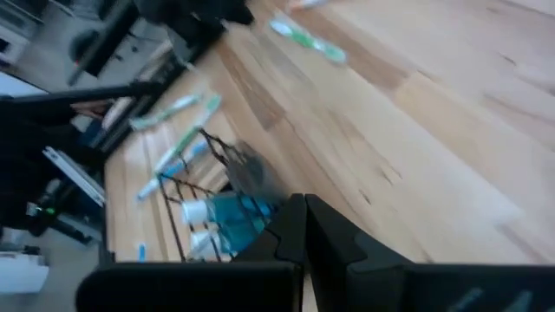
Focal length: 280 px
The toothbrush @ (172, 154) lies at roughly 0.479m from the camera.
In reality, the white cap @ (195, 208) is 0.023m wide.
